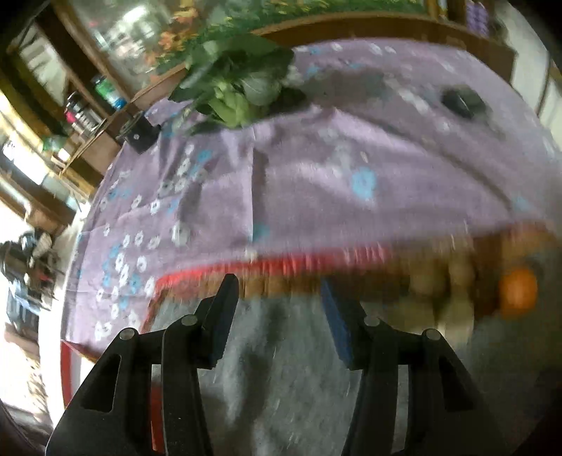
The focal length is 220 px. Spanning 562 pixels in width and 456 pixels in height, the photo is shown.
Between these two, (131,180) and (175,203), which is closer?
(175,203)

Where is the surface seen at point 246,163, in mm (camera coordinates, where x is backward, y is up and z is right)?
(-208, 65, -32)

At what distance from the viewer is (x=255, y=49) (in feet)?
0.553

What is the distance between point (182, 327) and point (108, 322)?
21.5 cm

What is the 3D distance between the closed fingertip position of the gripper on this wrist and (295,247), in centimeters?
3.1

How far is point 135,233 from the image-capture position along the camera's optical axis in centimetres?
22.8

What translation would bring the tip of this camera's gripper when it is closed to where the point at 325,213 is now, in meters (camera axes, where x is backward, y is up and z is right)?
(-0.027, 0.046, 0.035)

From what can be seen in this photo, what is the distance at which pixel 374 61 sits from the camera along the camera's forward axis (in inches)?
10.00

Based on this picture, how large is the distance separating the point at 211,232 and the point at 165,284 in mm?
63

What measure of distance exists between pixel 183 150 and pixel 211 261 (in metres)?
0.193

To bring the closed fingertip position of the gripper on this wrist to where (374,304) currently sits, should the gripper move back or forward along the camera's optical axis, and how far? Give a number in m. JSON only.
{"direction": "back", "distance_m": 0.019}

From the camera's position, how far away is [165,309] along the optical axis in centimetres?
15.5

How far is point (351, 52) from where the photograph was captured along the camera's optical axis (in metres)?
0.286

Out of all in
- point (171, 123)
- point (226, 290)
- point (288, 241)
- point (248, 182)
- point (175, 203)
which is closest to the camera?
point (226, 290)

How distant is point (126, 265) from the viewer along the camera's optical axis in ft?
0.687

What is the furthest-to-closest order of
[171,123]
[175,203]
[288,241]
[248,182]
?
[171,123] → [175,203] → [248,182] → [288,241]

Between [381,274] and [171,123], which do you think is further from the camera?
[171,123]

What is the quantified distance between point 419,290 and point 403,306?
1.3cm

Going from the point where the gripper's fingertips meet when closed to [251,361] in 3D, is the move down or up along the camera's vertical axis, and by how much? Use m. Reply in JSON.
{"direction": "down", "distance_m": 0.051}

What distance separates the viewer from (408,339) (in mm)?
62

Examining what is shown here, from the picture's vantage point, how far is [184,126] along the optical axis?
1.024ft

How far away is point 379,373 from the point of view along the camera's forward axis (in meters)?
0.049

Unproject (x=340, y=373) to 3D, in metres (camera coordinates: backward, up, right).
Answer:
(-0.104, -0.086, 0.037)

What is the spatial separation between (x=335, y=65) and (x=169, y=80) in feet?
3.488

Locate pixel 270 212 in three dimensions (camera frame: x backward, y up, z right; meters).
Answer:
(-0.174, 0.013, -0.006)

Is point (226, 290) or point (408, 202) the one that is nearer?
point (226, 290)

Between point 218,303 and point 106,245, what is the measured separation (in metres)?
0.274
